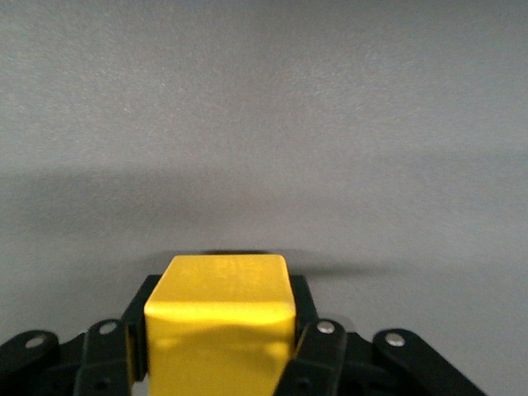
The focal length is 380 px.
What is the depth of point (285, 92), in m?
0.17
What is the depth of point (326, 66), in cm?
17.1
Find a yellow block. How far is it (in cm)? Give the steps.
Pixel: (220, 320)
Edges: (145, 326), (296, 326)
Apparent size = 296 - 145 = 151 px
Real size ≈ 4.7 cm
Depth = focal length · real size / apparent size = 380 · 4.7 / 151 = 11.8 cm
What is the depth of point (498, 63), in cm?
17.2
